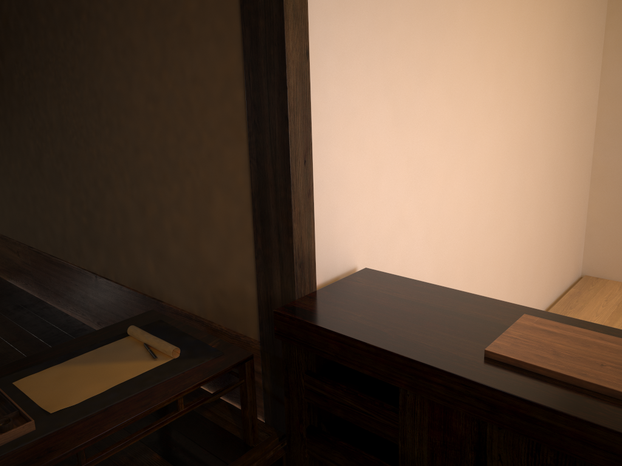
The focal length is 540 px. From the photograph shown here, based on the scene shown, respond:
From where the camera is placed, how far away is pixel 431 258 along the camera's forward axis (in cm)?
248

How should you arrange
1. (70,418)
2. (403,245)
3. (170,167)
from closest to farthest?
(70,418) → (170,167) → (403,245)

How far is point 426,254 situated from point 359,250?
0.53 m

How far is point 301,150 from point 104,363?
945 mm

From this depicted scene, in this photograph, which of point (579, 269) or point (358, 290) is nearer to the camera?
point (358, 290)

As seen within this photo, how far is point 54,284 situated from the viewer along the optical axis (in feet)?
10.00

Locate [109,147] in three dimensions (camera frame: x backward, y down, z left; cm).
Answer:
(-235, -30, 88)

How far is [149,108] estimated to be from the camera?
2090mm

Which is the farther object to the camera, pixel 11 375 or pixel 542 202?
pixel 542 202

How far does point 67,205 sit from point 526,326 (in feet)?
7.43

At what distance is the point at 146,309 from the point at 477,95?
1845 mm

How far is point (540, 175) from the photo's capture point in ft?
11.3

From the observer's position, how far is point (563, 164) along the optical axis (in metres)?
3.78

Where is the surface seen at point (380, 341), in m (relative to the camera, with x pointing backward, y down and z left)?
(-1.44, 0.33, -0.19)

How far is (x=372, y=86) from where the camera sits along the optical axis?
1949 mm

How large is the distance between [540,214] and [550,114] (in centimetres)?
65

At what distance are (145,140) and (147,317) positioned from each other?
0.70 metres

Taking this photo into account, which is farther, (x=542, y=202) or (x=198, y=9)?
(x=542, y=202)

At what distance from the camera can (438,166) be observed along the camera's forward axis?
240 cm

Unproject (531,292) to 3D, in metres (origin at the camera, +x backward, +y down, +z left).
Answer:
(-3.64, 0.51, -1.49)

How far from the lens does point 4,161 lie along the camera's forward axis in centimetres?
320

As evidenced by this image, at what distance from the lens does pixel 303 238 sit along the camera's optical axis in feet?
5.65

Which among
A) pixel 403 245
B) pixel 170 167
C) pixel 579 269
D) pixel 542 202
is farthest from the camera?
pixel 579 269
